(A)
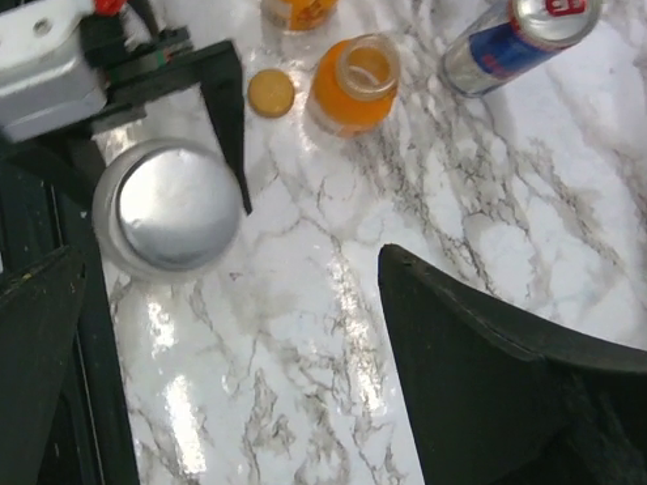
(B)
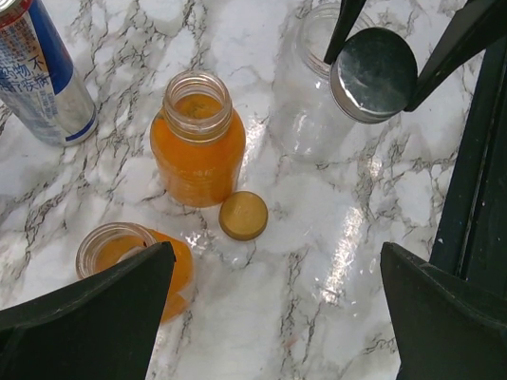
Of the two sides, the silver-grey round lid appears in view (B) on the right.
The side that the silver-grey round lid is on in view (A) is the left.
